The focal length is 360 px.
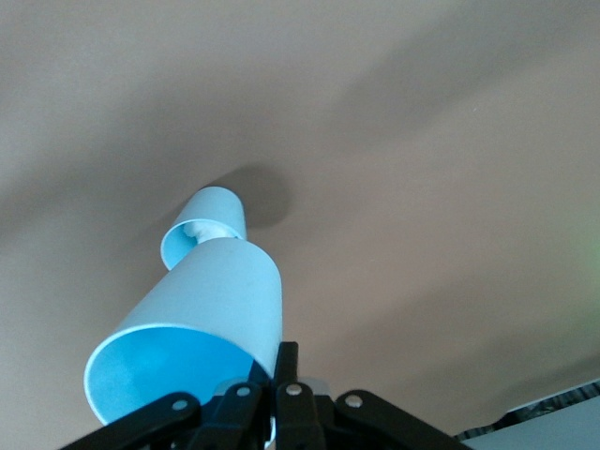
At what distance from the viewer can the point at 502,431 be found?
0.689 meters

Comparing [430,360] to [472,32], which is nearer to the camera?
[472,32]

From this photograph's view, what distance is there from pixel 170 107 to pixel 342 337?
373 mm

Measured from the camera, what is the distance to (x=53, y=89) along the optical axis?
1.027 feet

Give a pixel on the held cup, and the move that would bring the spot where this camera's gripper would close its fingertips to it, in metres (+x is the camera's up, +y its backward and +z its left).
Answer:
(201, 323), offset (0.024, 0.030, 0.027)

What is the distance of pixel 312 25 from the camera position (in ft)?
0.978

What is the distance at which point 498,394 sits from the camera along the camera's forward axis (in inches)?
24.76

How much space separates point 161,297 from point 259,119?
0.230 m

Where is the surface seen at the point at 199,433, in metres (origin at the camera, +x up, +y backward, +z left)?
(-0.052, -0.090, 0.026)

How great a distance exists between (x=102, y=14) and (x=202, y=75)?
0.282 ft

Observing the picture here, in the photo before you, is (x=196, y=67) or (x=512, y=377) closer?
(x=196, y=67)

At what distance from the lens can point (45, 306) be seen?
1.479 feet

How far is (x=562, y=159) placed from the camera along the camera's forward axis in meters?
0.379

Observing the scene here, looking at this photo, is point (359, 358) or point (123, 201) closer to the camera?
point (123, 201)

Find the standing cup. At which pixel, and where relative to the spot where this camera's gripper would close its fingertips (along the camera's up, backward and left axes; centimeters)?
(201,230), offset (5.6, -18.3, 8.6)

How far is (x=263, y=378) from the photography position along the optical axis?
129 mm

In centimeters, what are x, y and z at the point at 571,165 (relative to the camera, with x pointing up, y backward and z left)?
(6.5, -38.3, -28.7)

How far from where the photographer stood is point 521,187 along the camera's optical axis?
39.5 cm

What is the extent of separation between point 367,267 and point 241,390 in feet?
1.138
